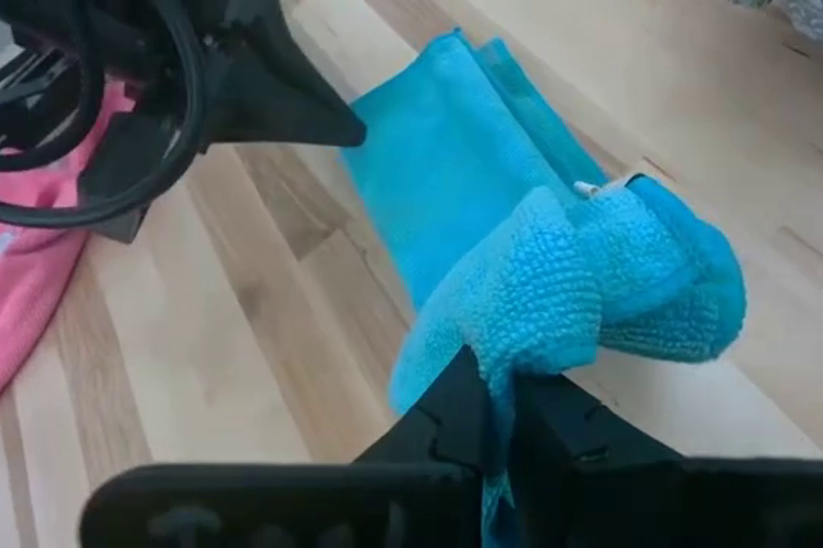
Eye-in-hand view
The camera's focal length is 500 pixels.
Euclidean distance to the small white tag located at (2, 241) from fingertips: 0.425 m
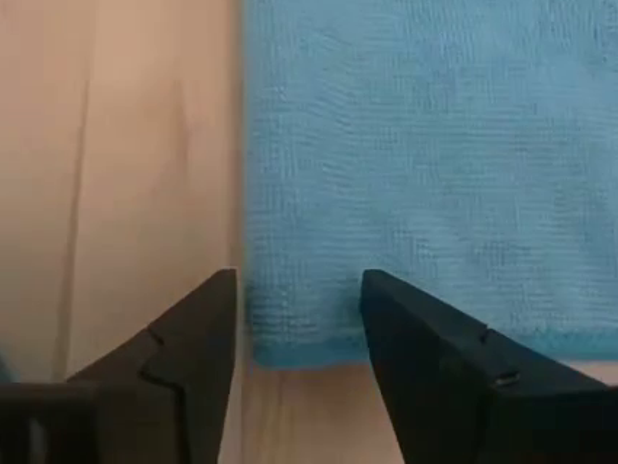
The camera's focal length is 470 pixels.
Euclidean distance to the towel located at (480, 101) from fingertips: 0.070 m
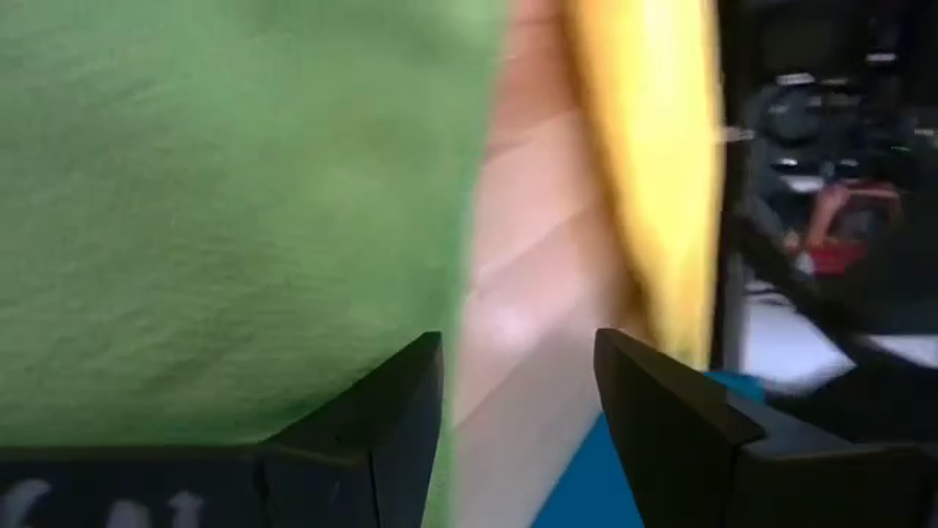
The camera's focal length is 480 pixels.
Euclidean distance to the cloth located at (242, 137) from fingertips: 0.073 m
